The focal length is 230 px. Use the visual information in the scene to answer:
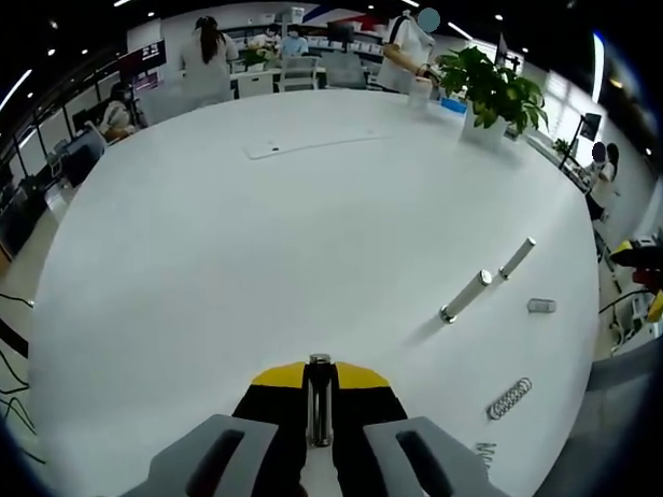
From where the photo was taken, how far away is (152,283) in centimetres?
16.6

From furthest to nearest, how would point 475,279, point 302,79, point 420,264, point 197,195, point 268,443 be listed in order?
point 302,79, point 197,195, point 420,264, point 475,279, point 268,443

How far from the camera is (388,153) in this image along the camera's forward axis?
374mm

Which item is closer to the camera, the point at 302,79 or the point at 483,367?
the point at 483,367

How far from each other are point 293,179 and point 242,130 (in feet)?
0.84

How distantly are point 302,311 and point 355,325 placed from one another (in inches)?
1.62

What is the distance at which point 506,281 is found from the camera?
20.1 cm

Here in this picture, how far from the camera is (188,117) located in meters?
0.56

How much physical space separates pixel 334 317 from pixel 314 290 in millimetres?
28

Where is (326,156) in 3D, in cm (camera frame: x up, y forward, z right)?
(14.6, 34.1, -0.7)

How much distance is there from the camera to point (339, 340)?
0.15 metres

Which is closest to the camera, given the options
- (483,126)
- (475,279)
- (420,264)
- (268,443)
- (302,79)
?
(268,443)

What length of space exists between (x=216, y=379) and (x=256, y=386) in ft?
0.24

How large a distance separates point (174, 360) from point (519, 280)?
0.36 metres

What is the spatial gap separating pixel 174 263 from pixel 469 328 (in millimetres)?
281

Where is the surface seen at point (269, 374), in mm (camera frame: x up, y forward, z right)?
(-56, 87, -27)

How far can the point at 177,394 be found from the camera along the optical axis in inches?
4.27

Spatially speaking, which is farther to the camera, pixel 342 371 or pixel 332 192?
pixel 332 192

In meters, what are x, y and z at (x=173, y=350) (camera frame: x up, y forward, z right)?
(-0.077, 0.130, -0.120)

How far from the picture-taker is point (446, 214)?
0.27m

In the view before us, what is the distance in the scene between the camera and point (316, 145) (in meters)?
0.37

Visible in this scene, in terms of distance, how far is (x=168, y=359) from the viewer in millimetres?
124

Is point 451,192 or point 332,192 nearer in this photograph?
point 332,192
